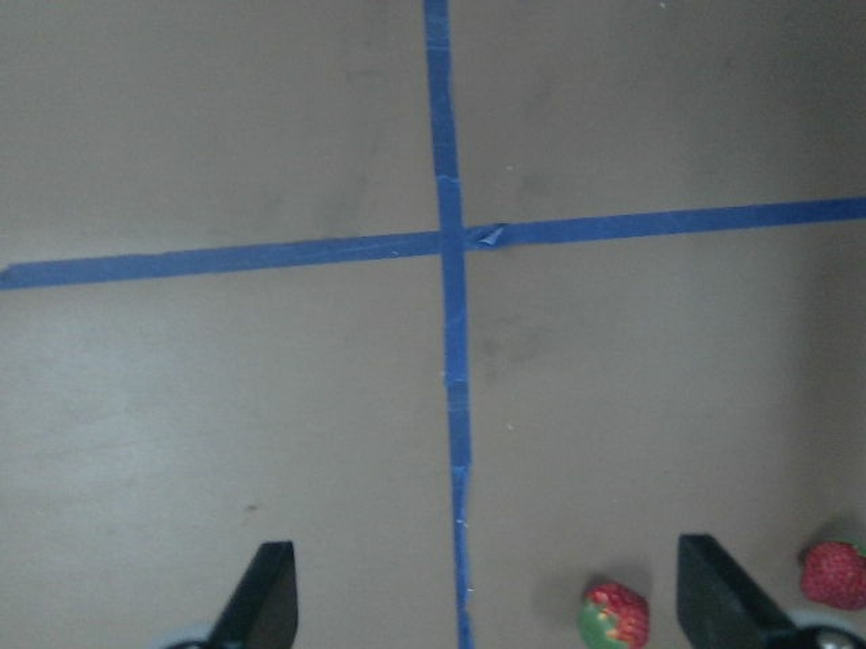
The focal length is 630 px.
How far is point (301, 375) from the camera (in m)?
0.27
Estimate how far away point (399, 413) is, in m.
0.28
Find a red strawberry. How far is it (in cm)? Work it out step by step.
Position in the image: (834, 571)
Opposite edges: (833, 542), (833, 606)
Apparent span = 606 - 542 = 64 px
Physical span ≈ 2.9 cm
Depth = focal length × physical span / apparent span = 630 × 2.9 / 64 = 28.5 cm
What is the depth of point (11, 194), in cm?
23.9
